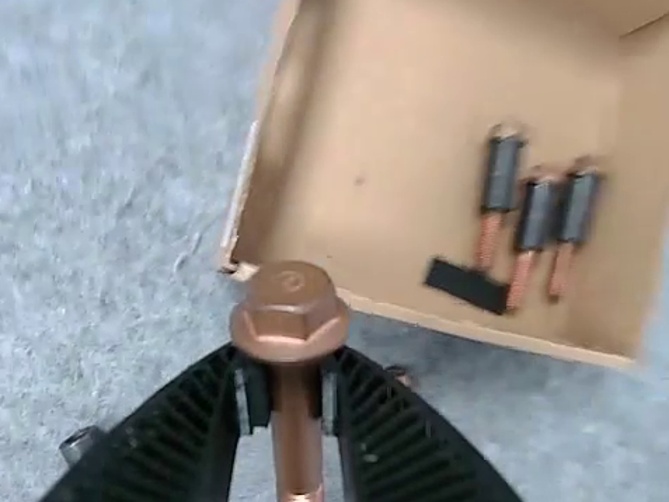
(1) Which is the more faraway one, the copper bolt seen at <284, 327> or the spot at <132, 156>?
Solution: spot at <132, 156>
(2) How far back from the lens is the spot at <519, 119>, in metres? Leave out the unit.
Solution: 0.356
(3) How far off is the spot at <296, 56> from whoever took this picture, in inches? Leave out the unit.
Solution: 12.8
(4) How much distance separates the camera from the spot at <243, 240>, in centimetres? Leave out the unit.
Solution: 30.9
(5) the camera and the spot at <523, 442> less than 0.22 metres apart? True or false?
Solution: false
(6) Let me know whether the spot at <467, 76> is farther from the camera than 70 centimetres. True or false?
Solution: false
